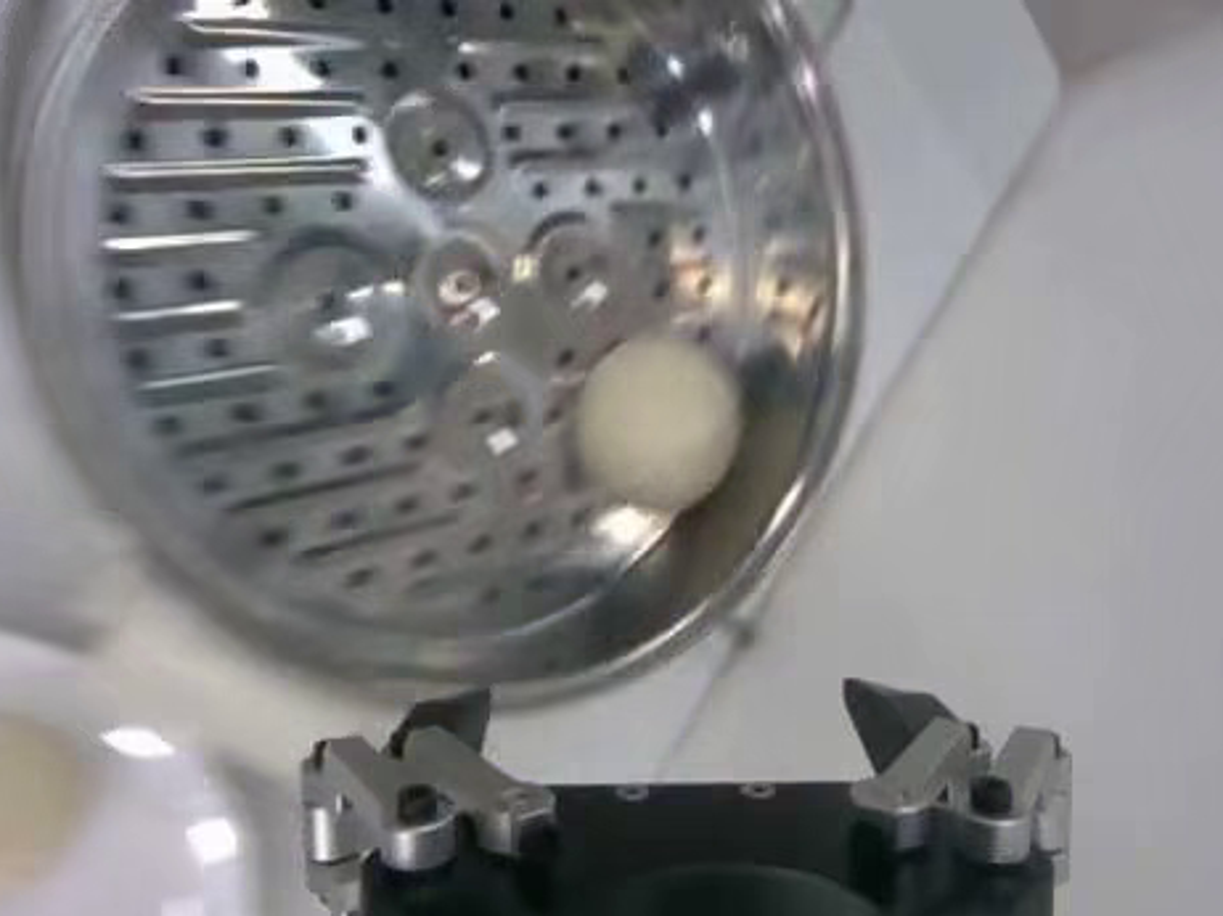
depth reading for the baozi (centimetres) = 36.9
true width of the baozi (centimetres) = 7.2
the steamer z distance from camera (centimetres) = 29.0
